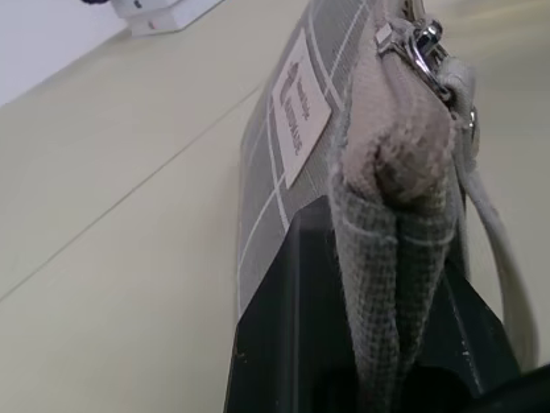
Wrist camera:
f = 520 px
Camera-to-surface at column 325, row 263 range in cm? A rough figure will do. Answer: About 7 cm.
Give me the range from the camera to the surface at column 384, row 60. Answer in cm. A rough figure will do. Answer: About 7 cm.
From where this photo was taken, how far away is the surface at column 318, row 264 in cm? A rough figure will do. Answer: About 7 cm.
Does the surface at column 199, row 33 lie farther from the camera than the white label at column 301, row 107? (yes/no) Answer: Yes.
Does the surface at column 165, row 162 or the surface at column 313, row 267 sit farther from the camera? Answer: The surface at column 165, row 162.
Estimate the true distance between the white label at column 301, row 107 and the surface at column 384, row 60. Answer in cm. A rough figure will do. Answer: About 8 cm.
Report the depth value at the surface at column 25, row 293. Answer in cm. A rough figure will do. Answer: About 27 cm.
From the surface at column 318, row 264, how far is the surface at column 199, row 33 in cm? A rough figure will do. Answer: About 48 cm.
